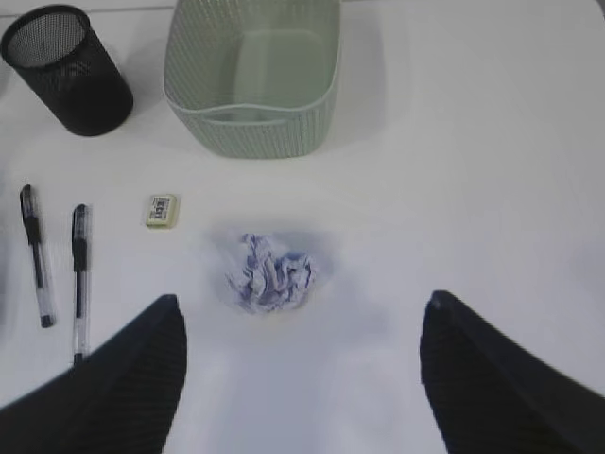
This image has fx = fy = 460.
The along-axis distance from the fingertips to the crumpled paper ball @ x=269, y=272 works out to eight inches.
